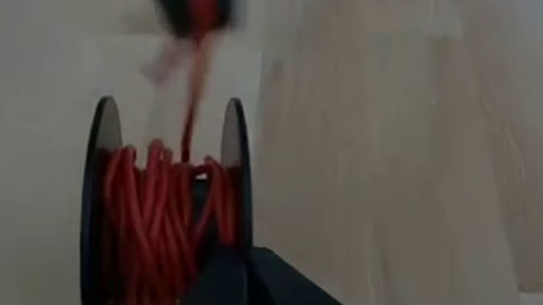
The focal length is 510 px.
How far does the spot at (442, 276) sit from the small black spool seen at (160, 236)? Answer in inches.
approximately 3.9 in

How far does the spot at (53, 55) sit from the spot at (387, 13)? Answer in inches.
approximately 5.9 in

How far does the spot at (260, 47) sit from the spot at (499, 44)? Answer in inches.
approximately 4.0 in

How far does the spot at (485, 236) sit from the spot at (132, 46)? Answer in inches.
approximately 6.2 in

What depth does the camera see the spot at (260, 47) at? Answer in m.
approximately 0.225 m

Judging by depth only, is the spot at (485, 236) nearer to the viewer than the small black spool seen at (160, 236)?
no

